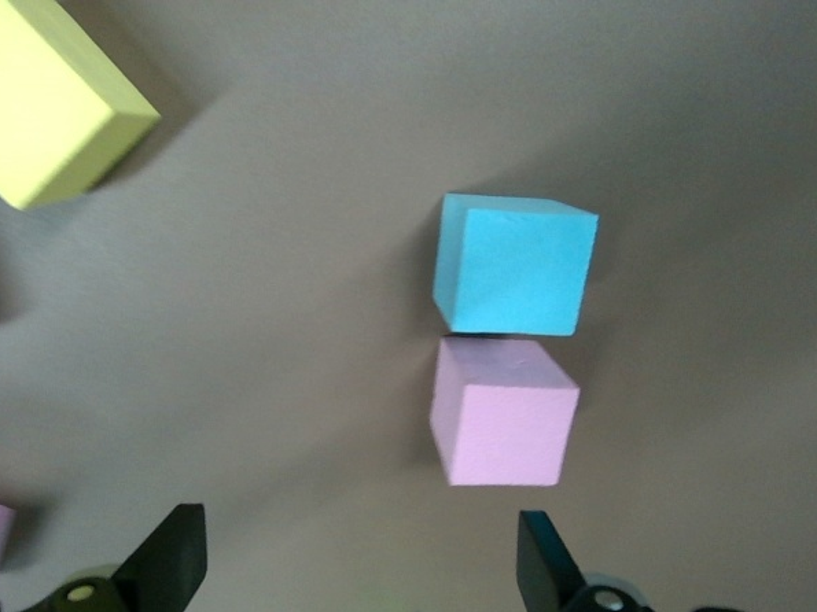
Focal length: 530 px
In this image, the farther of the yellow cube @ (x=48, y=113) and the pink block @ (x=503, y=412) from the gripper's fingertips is the yellow cube.
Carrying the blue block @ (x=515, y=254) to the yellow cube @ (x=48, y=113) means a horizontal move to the left in the frame.
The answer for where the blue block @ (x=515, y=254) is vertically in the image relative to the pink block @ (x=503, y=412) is up.
